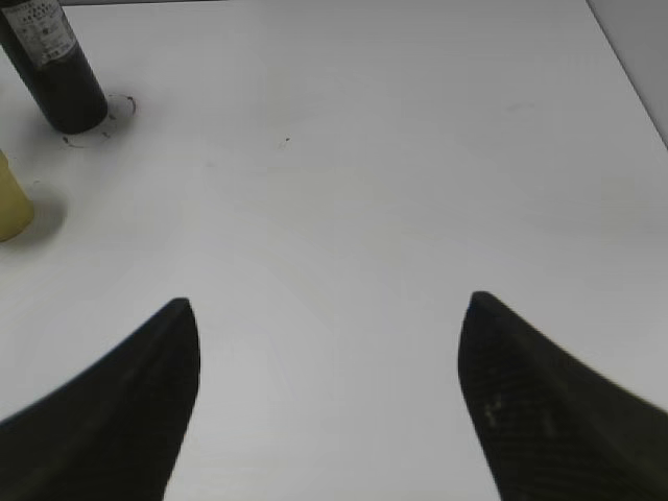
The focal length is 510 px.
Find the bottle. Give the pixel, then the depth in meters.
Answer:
[57, 73], 0.423 meters

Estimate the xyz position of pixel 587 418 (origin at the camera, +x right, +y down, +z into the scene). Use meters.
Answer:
(0.035, 0.026, 0.072)

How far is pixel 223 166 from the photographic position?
0.46 metres

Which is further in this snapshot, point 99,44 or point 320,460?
point 99,44

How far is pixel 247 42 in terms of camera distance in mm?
568

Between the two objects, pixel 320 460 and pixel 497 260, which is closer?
pixel 320 460

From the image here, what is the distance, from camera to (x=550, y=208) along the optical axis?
41.7 cm

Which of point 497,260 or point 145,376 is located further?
point 497,260

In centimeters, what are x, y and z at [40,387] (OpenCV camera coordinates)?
(-19.9, 10.5, 34.7)

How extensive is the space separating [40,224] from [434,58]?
0.40m

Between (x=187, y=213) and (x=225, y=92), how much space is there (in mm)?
155

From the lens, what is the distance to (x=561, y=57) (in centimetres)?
52.7

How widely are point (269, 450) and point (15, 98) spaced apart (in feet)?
1.47

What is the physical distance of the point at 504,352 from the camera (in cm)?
9.6

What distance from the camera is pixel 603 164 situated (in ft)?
1.45

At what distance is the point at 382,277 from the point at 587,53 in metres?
0.34

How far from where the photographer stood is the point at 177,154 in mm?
471

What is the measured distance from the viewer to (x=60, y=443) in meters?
0.07
